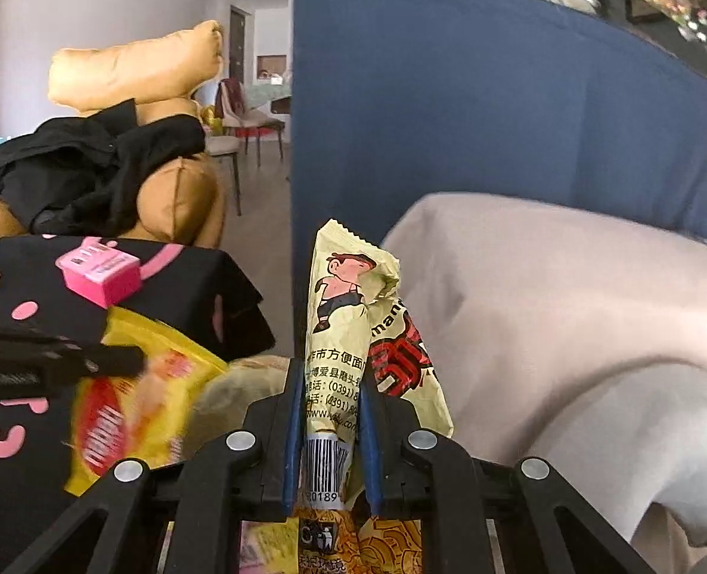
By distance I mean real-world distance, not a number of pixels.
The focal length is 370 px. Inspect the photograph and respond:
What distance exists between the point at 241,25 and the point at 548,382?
249.77 inches

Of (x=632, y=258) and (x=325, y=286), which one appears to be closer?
(x=325, y=286)

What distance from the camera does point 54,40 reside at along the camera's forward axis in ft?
5.00

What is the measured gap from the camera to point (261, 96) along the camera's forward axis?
224.2 cm

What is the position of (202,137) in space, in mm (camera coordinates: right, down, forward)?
(-318, -318, 693)

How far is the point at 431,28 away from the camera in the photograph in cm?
33.5

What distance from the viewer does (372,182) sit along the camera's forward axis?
0.43m

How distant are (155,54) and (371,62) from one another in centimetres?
95.2

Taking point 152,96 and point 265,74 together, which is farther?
point 265,74

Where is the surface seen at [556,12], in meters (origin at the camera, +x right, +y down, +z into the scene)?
(0.253, -0.325, 0.301)

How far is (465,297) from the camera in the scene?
213 mm

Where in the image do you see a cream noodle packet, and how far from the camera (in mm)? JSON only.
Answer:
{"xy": [357, 307], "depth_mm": 117}

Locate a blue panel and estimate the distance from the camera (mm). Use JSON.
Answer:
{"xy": [507, 117], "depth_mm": 378}

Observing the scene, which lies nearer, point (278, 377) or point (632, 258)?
point (632, 258)

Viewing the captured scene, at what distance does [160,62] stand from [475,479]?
126.7 cm

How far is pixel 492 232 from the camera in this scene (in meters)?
0.27

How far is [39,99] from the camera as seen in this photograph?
1606 millimetres

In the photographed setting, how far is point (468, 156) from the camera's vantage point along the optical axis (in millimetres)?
408

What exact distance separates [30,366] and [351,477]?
0.13 meters
